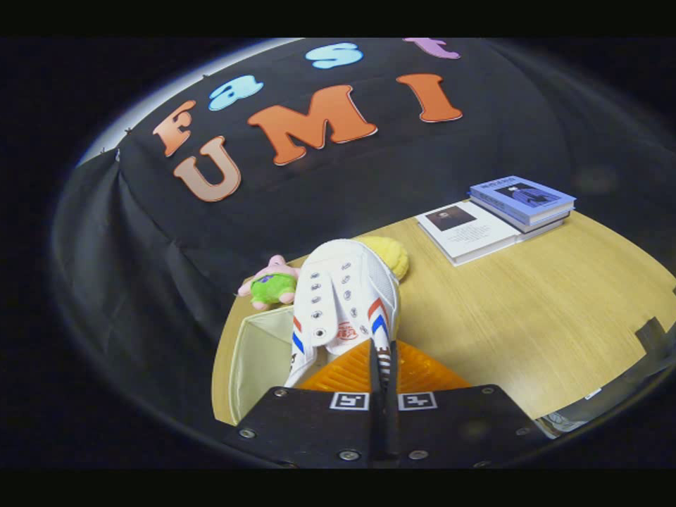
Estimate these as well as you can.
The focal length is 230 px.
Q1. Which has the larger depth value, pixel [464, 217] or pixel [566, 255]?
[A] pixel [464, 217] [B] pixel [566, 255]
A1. [A] pixel [464, 217]

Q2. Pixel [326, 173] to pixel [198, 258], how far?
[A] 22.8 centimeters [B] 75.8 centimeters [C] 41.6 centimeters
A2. [B] 75.8 centimeters

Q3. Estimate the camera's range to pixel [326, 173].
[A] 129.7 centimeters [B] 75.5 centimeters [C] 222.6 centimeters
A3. [B] 75.5 centimeters

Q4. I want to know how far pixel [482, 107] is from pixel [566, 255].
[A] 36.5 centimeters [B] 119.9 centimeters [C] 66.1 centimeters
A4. [C] 66.1 centimeters

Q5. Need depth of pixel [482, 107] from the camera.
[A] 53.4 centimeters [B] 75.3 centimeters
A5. [A] 53.4 centimeters

